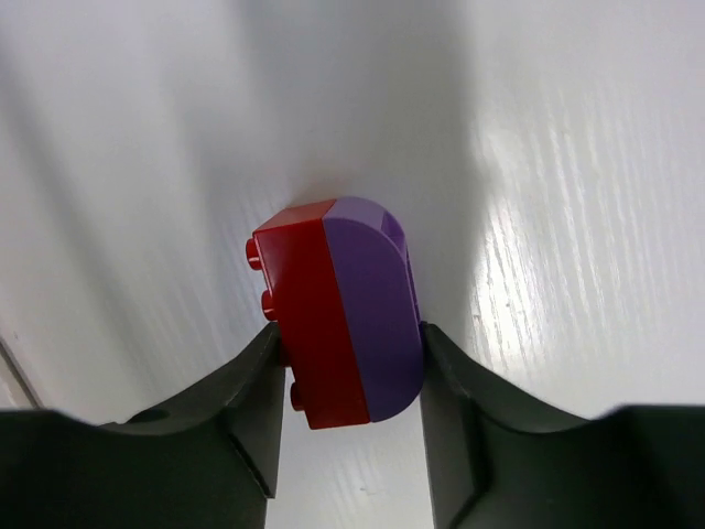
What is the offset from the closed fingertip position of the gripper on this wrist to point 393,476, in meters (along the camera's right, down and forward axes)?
(0.016, 0.060, 0.022)

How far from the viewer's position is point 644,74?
119mm

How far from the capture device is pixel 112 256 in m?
0.153

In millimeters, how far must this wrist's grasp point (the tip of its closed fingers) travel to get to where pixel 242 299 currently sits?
40

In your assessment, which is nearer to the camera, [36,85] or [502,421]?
[502,421]

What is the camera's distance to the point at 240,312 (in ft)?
0.507

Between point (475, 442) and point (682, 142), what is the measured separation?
0.358 ft

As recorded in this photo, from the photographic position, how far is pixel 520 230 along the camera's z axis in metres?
0.136

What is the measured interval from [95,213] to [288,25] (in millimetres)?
90

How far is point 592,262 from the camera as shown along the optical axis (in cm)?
13.6

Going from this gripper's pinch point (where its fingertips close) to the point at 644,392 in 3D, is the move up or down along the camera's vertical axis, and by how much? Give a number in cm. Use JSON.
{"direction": "down", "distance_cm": 2.1}

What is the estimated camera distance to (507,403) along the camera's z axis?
80mm

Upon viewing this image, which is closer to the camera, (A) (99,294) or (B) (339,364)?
(B) (339,364)

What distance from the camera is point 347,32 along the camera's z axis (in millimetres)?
123

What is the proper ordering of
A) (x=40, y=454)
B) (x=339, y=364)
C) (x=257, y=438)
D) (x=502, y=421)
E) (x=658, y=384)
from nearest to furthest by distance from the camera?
(x=40, y=454) < (x=502, y=421) < (x=257, y=438) < (x=339, y=364) < (x=658, y=384)

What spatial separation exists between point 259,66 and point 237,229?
5.1 centimetres

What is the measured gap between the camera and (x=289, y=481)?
0.581 feet

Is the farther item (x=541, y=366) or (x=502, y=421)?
(x=541, y=366)

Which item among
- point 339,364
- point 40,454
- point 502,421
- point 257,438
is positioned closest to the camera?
point 40,454

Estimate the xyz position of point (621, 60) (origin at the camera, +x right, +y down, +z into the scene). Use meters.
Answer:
(0.072, -0.058, 0.118)

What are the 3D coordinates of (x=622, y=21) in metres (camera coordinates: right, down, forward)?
(0.071, -0.067, 0.115)

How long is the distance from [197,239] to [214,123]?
0.127ft

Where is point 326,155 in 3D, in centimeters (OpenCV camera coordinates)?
(-1.1, -3.5, 13.4)

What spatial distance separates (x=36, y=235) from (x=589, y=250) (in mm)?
189

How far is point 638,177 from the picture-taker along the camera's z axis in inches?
5.00

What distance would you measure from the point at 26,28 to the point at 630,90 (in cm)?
18.0

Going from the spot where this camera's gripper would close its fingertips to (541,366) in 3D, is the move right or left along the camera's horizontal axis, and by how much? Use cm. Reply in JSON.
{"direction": "right", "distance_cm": 6.5}
